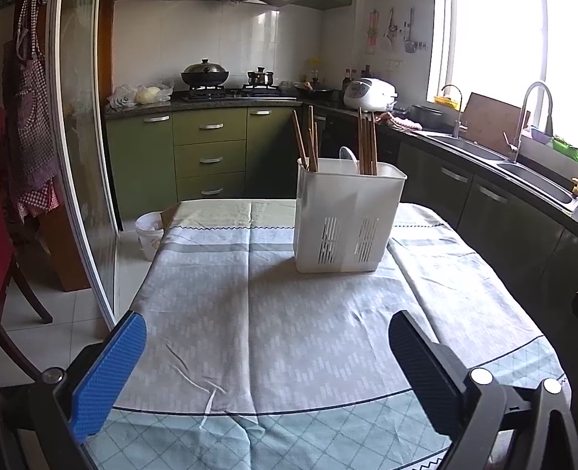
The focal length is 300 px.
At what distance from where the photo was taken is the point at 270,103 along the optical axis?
69.02 inches

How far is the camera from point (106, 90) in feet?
4.821

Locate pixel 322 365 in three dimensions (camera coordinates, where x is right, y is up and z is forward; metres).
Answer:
(0.038, -0.141, 0.298)

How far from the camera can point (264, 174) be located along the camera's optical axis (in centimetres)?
200.5

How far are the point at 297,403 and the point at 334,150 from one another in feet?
5.139

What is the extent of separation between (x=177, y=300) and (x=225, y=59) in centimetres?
216.3

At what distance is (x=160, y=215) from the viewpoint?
1628 mm

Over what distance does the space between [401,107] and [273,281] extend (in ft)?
5.783

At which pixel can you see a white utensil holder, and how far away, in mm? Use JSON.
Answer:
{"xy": [348, 218], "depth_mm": 389}

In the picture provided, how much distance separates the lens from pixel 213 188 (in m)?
1.895

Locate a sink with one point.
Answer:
(538, 180)

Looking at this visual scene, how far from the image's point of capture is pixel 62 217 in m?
1.031

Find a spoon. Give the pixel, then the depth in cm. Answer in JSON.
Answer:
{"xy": [348, 154], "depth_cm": 40.3}

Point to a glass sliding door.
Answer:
(82, 134)

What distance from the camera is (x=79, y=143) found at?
2.832 ft

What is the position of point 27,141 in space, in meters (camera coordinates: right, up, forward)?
(-0.922, 0.334, 0.698)

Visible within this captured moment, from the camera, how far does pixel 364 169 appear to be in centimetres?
40.9

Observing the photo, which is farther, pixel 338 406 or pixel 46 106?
pixel 46 106

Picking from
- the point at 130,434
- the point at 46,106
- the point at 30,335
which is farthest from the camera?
the point at 30,335

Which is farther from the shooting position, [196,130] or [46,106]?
[196,130]

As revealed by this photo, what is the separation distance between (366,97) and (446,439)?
1685 mm

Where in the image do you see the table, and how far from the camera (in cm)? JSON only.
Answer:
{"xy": [317, 350], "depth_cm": 31.6}
